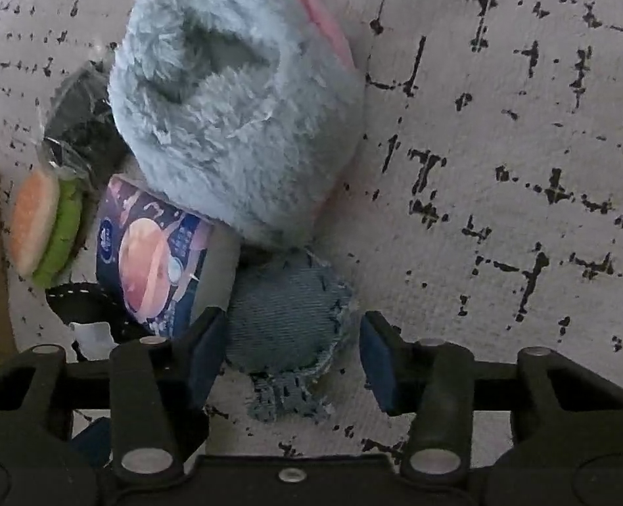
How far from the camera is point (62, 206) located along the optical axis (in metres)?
0.216

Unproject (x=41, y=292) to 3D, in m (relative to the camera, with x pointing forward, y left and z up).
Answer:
(0.248, 0.152, -0.025)

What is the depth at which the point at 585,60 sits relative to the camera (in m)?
0.142

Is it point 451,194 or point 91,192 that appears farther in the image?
point 91,192

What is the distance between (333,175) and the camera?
0.147m

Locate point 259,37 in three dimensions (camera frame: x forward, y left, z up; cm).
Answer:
(12.6, 1.4, 5.9)

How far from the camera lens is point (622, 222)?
0.139 meters

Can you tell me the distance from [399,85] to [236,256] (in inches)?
3.33

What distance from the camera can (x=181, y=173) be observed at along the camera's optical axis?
13.6 cm

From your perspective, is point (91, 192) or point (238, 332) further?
point (91, 192)

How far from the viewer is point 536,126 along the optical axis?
5.87 inches

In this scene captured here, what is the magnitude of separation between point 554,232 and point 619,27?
79mm

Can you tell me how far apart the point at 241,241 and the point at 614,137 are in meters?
0.132

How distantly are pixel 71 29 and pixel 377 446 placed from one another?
0.290m

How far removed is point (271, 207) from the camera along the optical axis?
5.63 inches

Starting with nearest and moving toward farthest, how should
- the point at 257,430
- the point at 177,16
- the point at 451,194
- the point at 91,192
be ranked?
the point at 177,16
the point at 451,194
the point at 257,430
the point at 91,192

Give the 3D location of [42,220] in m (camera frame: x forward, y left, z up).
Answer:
(0.210, 0.129, 0.013)

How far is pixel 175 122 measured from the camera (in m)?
0.131

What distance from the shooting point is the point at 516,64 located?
0.497 ft

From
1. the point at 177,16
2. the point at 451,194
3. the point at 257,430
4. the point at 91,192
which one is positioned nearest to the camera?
the point at 177,16

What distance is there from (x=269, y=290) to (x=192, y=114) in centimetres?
6.5

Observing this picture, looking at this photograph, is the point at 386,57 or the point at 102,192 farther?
the point at 102,192

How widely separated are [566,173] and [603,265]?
0.107ft
